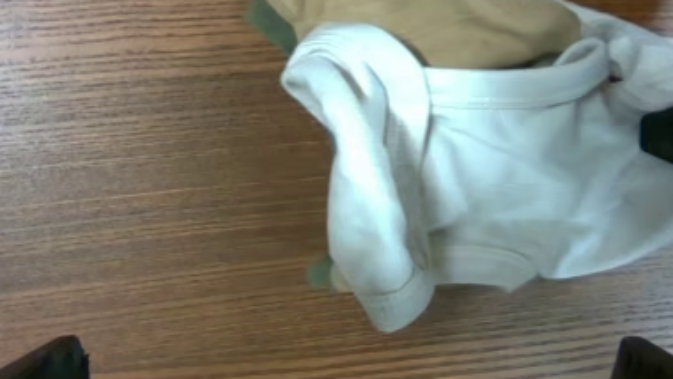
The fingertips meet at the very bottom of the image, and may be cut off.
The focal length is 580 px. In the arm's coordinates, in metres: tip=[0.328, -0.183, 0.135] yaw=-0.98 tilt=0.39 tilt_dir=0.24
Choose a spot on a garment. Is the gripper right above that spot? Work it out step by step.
Garment: at (498, 188)
Where the gripper would land: (304, 211)
Gap right in the image: about 0.075 m
Gap up in the image: about 0.012 m
Image right, in the arm's axes = (cos(yaw), sin(yaw)) = (cos(-0.98), sin(-0.98)) = (0.557, -0.830)
Image up, in the arm's axes = (-sin(yaw), cos(yaw)) = (0.830, 0.557)
Move = gap right * image right + gap up * image up = 0.075 * (0.557, -0.830) + 0.012 * (0.830, 0.557) = (0.052, -0.056) m
Goal = tip + move = (0.328, -0.183) + (0.052, -0.056) = (0.380, -0.239) m
Distance to move = sqrt(0.052^2 + (-0.056)^2) = 0.076 m
Lined up (within 0.02 m)? 0.076 >= 0.02, so no
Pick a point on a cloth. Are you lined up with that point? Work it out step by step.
Cloth: at (470, 22)
Where the gripper would land: (304, 211)
Gap right in the image: about 0.059 m
Gap up in the image: about 0.075 m
Image right, in the arm's axes = (cos(yaw), sin(yaw)) = (cos(-0.98), sin(-0.98)) = (0.557, -0.830)
Image up, in the arm's axes = (-sin(yaw), cos(yaw)) = (0.830, 0.557)
Move = gap right * image right + gap up * image up = 0.059 * (0.557, -0.830) + 0.075 * (0.830, 0.557) = (0.095, -0.007) m
Goal = tip + move = (0.328, -0.183) + (0.095, -0.007) = (0.423, -0.190) m
Distance to move = sqrt(0.095^2 + (-0.007)^2) = 0.095 m
Lined up (within 0.02 m)? 0.095 >= 0.02, so no
